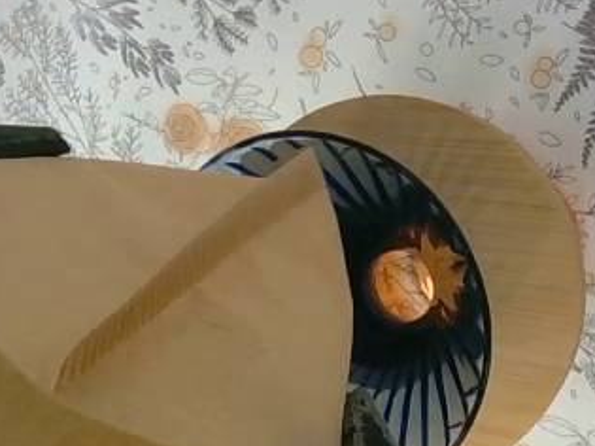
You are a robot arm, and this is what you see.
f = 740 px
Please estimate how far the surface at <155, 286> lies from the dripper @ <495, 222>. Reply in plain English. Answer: The Euclidean distance from the surface at <155, 286> to the dripper @ <495, 222> measures 4.6 inches.
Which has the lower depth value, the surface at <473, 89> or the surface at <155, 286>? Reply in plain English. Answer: From the camera's viewpoint, the closer of the surface at <473, 89> and the surface at <155, 286> is the surface at <155, 286>.
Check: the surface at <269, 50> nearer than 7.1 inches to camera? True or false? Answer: false
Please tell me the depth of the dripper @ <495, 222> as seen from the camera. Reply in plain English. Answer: The dripper @ <495, 222> appears at a camera distance of 8.1 inches.
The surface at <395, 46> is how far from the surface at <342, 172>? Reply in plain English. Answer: Going straight from the surface at <342, 172> to the surface at <395, 46> covers 7.3 inches.
